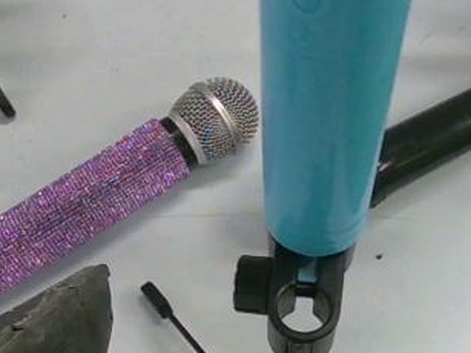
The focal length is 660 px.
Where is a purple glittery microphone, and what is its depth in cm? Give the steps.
Location: (204, 131)
Opposite edges: (49, 184), (85, 241)
Span in the image = √((85 - 49)² + (241 - 184)²) = 67 px
Actual span ≈ 3.8 cm
Depth = focal length × actual span / span in the image = 660 × 3.8 / 67 = 37.4 cm
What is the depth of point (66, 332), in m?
0.120
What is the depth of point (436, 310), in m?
0.388
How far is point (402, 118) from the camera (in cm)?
44.8
